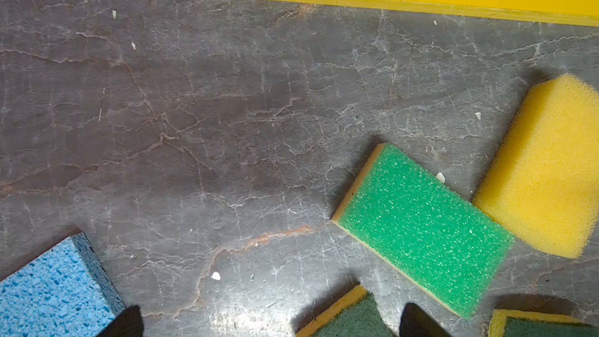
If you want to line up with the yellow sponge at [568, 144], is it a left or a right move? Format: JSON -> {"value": "right"}
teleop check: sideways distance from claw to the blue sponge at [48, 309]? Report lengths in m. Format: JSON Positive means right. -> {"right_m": -0.156}
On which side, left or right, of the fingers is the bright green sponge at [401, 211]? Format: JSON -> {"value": "right"}
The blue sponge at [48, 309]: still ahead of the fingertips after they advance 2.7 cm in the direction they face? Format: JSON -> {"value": true}
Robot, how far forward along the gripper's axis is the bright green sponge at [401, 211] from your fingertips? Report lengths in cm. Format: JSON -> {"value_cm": 10.1}
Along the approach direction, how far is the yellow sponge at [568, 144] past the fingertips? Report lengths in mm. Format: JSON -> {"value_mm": 123}
